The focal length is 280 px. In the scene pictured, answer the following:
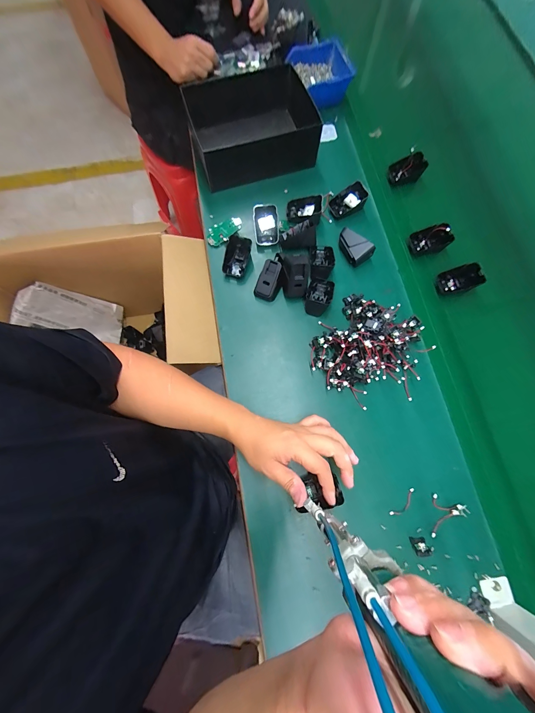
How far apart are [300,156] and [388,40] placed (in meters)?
1.253

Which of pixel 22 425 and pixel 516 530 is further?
pixel 516 530

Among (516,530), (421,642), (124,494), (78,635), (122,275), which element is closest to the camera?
(421,642)

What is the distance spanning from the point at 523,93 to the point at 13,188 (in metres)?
1.802

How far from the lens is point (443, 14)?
1.140 m

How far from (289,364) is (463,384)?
0.332 meters

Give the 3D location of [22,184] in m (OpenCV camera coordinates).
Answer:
(-1.127, -0.789, 1.271)

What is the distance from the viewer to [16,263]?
65.0 centimetres

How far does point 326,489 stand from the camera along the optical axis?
1.128ft

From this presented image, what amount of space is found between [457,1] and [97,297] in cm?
176.1

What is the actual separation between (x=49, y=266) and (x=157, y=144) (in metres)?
0.472

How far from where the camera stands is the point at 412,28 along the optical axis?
3.942 feet

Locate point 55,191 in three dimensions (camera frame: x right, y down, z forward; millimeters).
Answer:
(-966, -747, 1259)

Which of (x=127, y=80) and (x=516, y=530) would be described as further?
(x=127, y=80)

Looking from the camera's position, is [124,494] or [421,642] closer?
[421,642]

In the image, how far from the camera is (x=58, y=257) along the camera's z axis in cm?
67.9

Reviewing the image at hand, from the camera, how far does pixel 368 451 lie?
0.429 m

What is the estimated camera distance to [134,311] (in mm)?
998

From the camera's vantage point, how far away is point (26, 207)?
1.222 meters

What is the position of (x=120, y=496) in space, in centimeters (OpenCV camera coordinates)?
(-14.9, 14.2, 27.7)

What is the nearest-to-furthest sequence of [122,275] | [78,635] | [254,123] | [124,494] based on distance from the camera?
[78,635], [124,494], [254,123], [122,275]

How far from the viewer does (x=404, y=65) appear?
51.56 inches

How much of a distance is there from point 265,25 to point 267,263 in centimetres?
67.5
